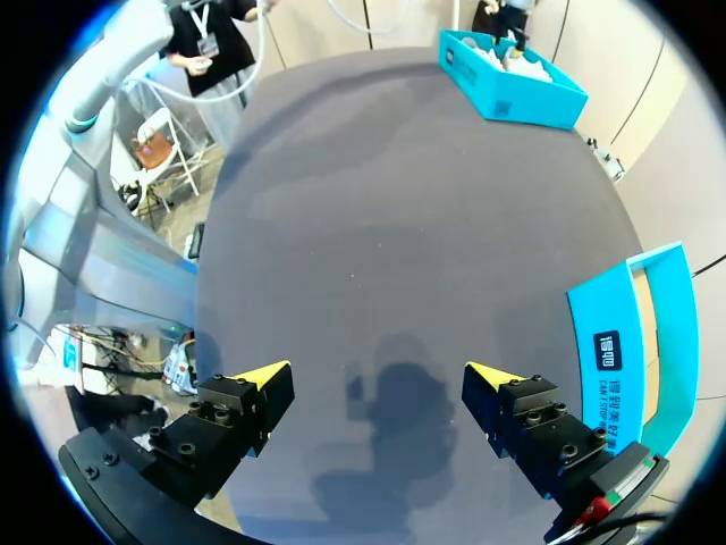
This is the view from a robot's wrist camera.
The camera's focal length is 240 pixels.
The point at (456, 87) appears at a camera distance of 46.7 centimetres.
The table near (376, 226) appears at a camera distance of 35.9 centimetres.
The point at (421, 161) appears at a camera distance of 38.9 centimetres.
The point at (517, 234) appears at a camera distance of 33.3 centimetres.
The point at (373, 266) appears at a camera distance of 34.0 centimetres.
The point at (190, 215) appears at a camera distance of 145.6 centimetres.
